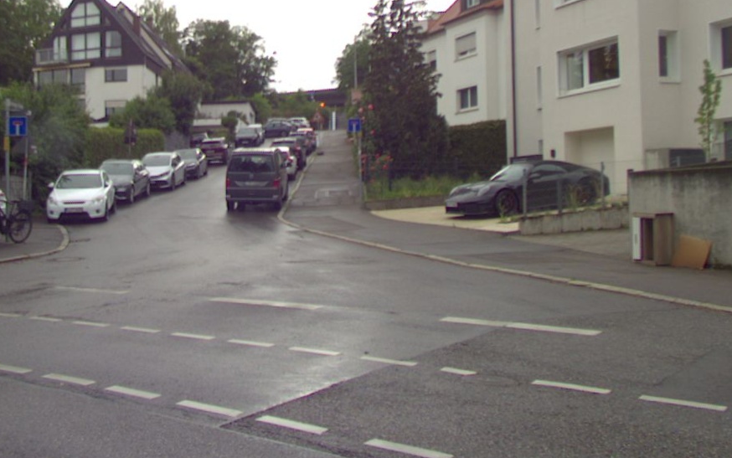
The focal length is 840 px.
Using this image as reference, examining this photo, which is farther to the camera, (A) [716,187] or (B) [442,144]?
(B) [442,144]

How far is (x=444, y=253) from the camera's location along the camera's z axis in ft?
53.1

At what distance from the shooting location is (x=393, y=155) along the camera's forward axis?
3165 cm

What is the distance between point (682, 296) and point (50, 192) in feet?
70.4

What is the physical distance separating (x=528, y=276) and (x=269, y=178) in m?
15.8

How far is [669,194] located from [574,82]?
16243 millimetres

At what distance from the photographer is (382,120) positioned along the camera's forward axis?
3166 centimetres

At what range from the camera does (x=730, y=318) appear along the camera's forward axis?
9.09 metres

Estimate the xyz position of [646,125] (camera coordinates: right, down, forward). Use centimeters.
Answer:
(812, -305, 2661)

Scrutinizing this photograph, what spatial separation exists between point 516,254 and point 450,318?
6.84 m

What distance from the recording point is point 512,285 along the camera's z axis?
11.5m

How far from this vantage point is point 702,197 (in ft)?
45.6

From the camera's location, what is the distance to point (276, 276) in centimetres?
1287

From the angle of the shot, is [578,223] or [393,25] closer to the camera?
[578,223]

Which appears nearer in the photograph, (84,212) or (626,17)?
(84,212)

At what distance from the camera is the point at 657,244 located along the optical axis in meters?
14.6

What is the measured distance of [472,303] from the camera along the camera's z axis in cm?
992

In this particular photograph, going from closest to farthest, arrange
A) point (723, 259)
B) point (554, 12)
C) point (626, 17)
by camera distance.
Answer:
point (723, 259), point (626, 17), point (554, 12)

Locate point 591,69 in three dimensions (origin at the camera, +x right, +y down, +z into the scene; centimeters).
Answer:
(721, -513, 2901)

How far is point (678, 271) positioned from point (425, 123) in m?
19.6

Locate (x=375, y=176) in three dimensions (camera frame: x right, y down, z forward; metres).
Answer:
(0.26, -1.78, 29.37)

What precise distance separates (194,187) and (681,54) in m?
20.5

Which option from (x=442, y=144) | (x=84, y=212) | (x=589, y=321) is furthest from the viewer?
(x=442, y=144)
